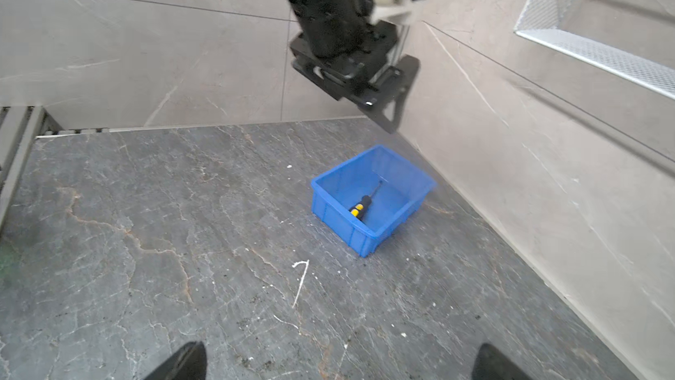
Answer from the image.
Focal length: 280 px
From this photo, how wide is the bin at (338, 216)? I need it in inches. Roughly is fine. I'd put it at 5 in.
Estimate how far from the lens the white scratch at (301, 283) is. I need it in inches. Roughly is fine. I'd estimate 14 in.
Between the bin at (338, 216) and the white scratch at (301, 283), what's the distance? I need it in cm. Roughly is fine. Around 10 cm.
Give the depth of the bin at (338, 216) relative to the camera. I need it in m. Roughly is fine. About 0.41 m.
